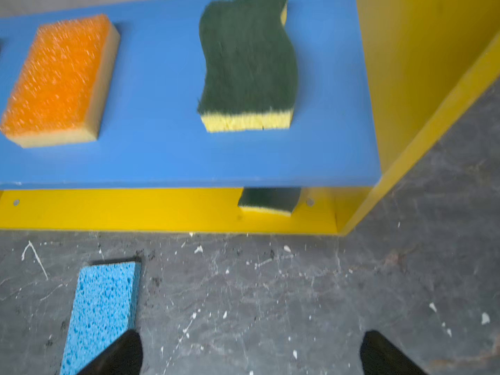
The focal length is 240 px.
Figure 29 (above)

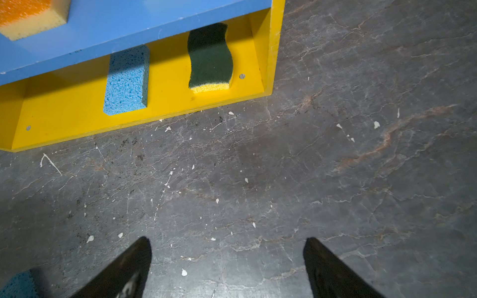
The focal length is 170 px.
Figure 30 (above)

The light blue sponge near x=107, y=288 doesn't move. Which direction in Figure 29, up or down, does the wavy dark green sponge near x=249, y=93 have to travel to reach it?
down
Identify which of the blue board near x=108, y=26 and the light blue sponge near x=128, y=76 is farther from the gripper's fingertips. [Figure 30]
the light blue sponge
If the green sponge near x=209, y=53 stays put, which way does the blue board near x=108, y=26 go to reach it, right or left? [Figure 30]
right
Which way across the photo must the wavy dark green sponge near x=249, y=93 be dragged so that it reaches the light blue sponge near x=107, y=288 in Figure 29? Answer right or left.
left
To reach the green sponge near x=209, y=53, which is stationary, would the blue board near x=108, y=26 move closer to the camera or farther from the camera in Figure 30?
farther
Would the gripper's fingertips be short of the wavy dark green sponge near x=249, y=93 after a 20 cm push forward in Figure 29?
no
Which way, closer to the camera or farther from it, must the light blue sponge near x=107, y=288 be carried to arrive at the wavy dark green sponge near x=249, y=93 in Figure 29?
closer
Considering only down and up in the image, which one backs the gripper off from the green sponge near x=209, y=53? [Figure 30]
down
